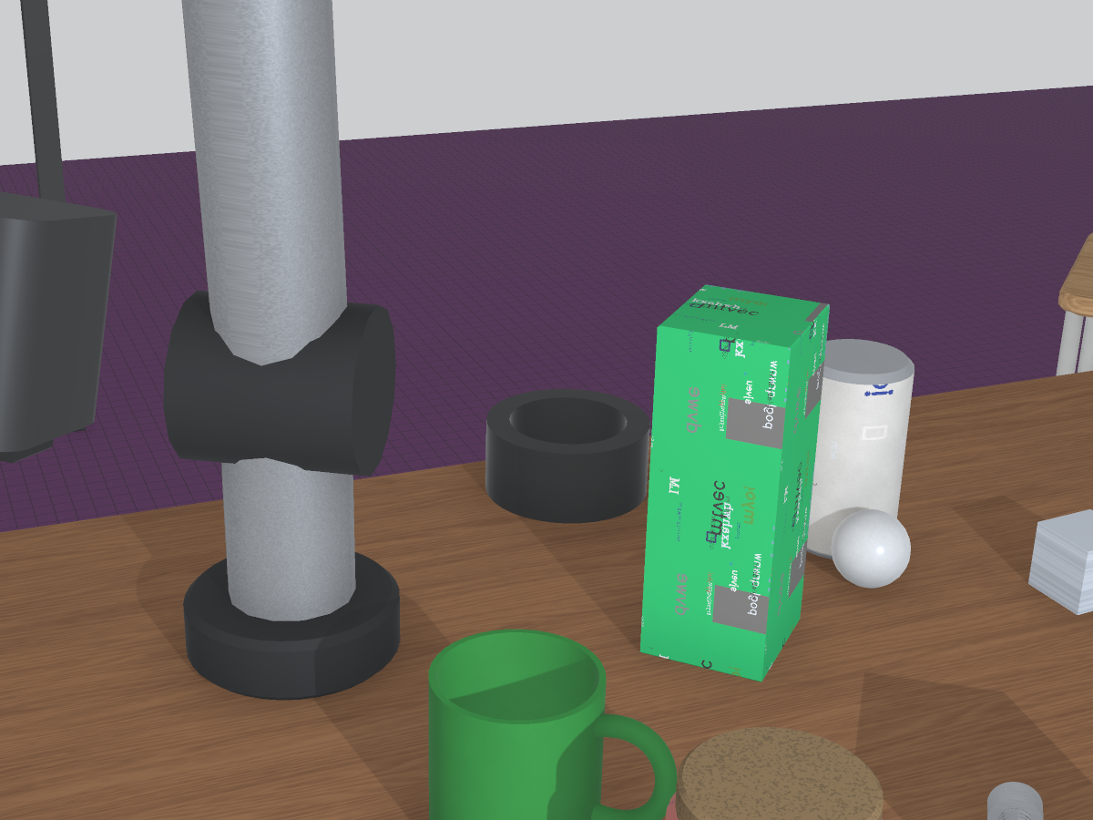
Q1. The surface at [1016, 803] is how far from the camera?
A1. about 766 mm

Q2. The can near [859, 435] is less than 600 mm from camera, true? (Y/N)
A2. N

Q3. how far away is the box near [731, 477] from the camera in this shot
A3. about 860 mm

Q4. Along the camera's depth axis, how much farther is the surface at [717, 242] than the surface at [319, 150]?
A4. about 3632 mm

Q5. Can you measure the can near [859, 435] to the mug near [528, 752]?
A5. about 359 mm

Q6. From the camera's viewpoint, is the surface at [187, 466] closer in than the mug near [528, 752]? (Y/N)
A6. N

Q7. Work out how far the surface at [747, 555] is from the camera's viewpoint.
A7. about 872 mm

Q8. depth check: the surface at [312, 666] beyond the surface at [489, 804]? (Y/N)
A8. Y

